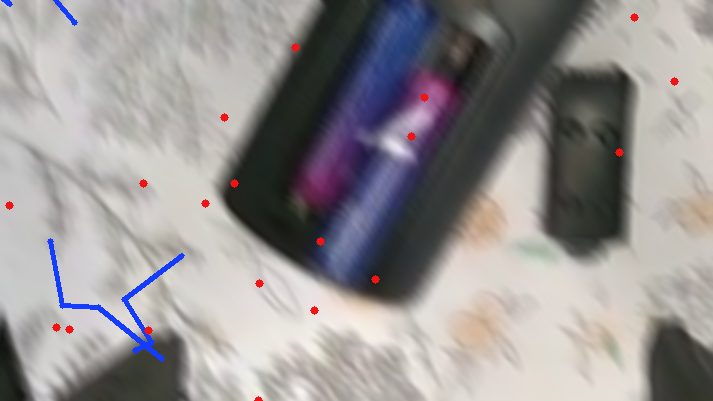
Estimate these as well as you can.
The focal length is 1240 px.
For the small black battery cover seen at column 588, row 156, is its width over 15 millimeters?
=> yes
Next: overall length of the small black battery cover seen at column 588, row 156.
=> approximately 62 millimeters
